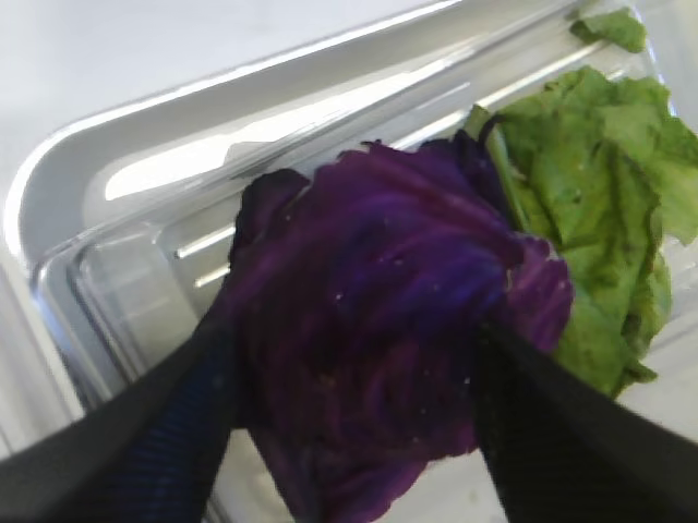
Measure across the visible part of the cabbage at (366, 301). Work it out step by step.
Actual span ≈ 9.2 cm
Edges: (275, 172), (471, 449)
Span in pixels = √((471 − 275)² + (449 − 172)²) = 339 px
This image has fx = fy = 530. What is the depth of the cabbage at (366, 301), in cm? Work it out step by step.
Depth = focal length × actual span ÷ span in pixels = 530 × 9.2 ÷ 339 = 14.4 cm
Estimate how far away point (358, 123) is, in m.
0.179
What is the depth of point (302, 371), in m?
0.132
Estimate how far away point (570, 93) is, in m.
0.178
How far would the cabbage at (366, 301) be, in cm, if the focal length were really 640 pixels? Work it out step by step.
Depth = focal length × actual span ÷ span in pixels = 640 × 9.2 ÷ 339 = 17.4 cm
